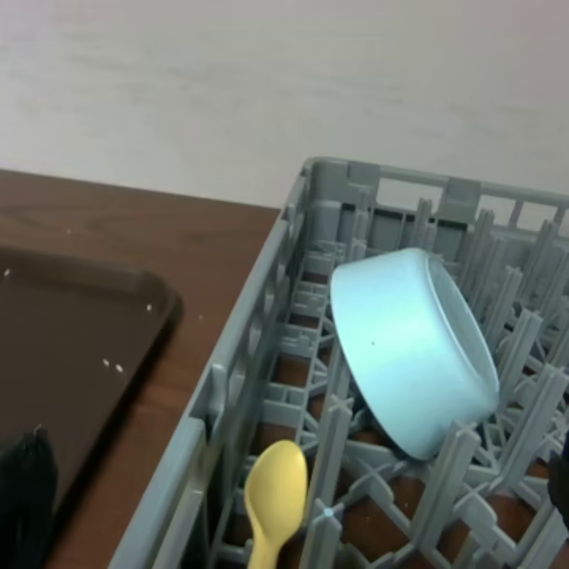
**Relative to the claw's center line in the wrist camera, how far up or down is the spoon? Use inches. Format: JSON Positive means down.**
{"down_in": 4.9}

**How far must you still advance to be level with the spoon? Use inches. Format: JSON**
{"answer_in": 4.3}

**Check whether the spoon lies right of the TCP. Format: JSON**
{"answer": false}

